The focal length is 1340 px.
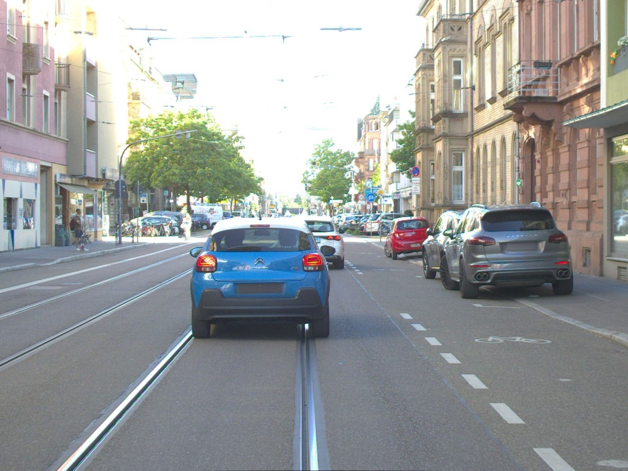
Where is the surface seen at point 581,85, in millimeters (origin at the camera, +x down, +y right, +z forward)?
(-3752, 6725, 33893)

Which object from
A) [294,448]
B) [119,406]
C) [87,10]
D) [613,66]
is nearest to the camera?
[294,448]

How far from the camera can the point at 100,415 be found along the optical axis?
33.6ft

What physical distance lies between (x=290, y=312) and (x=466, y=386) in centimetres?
394

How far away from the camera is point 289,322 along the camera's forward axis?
643 inches

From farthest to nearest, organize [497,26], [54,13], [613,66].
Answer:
[54,13] → [497,26] → [613,66]

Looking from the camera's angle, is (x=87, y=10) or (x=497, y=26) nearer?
(x=497, y=26)

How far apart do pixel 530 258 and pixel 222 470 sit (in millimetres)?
16100

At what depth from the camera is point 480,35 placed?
5372cm

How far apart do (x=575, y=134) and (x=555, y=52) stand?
455cm

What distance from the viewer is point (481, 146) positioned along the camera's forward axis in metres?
53.8

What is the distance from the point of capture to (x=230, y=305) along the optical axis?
51.2 ft

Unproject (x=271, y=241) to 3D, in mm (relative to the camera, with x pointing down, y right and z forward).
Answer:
(67, -503, 15911)

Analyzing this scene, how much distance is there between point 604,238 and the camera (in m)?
30.6

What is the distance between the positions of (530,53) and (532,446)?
3349 centimetres

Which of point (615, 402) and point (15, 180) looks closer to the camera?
point (615, 402)

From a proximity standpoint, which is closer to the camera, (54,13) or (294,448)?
(294,448)

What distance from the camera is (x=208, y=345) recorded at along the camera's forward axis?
15761mm

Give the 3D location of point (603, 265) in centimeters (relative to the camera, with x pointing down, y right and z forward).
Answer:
(68, 660, 3063)

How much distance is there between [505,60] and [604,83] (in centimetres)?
1767

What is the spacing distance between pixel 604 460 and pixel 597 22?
24638mm

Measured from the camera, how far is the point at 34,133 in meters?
53.7

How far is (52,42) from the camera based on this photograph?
57.1 metres
